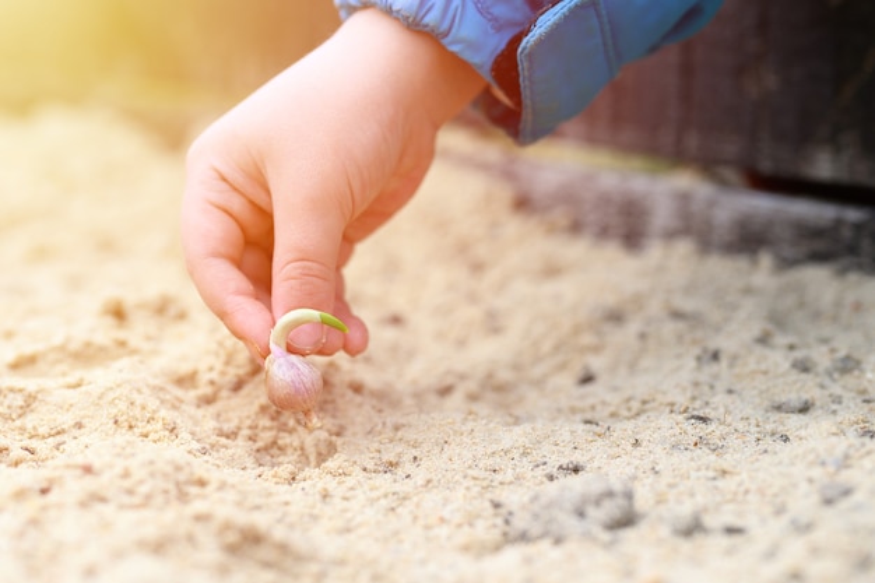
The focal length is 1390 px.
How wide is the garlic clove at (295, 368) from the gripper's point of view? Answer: 0.5 inches
